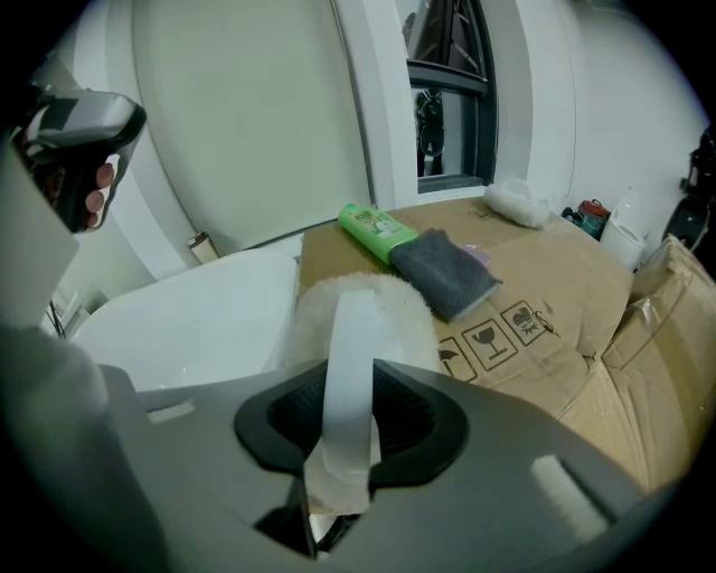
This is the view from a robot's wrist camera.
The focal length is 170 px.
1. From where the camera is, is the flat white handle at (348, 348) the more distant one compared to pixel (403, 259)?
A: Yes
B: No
B
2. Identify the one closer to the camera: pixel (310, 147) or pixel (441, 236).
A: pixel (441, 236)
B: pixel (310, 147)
A
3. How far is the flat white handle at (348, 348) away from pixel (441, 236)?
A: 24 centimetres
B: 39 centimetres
A
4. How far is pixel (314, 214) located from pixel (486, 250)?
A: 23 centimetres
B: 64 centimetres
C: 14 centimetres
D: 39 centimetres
B
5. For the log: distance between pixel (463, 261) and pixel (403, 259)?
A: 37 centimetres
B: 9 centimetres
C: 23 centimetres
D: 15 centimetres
B
